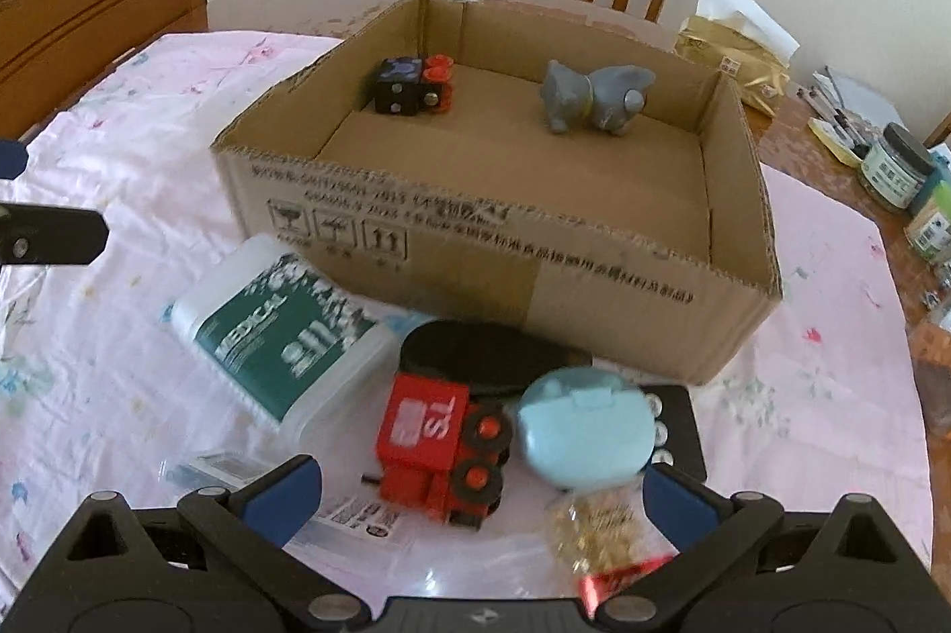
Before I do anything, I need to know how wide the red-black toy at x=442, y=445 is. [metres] 0.047
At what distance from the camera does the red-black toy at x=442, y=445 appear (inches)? 7.1
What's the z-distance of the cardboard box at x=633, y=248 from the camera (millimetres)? 173
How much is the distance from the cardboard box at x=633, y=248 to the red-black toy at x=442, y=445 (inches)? 3.9
